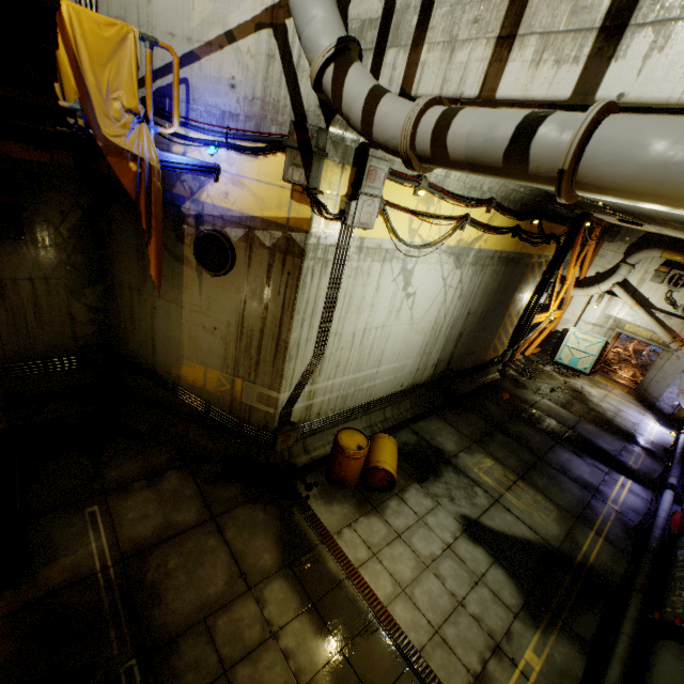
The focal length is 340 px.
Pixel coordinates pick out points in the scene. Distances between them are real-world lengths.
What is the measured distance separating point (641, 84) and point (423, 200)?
4.80 meters

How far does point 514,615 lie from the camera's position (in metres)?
6.23

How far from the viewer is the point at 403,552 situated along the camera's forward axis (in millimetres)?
6828

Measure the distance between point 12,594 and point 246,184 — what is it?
701 cm

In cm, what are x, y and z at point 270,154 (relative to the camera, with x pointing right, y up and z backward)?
(-111, 294, -536)

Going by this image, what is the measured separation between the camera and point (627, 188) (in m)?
2.19

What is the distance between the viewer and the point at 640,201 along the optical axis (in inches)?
86.8

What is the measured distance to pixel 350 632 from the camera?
5422mm

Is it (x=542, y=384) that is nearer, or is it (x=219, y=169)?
(x=219, y=169)

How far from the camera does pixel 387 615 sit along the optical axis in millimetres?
5746

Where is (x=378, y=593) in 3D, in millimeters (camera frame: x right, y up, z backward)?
(650, -4439, -6031)

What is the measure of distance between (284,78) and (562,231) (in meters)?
12.0

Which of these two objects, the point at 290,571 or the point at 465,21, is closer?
the point at 465,21

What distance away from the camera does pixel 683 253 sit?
14570 mm

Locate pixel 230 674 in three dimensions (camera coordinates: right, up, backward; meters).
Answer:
(-1.53, -4.55, -4.67)

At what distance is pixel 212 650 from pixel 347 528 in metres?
2.97

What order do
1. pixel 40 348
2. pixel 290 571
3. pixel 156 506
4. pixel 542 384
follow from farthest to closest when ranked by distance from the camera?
pixel 542 384 > pixel 40 348 > pixel 156 506 > pixel 290 571

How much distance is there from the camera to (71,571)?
17.4ft

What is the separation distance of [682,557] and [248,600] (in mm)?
9216

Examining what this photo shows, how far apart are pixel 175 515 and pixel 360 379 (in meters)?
4.88

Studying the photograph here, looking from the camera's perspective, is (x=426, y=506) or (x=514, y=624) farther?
(x=426, y=506)

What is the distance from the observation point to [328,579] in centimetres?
605

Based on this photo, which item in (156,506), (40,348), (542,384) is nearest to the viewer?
(156,506)
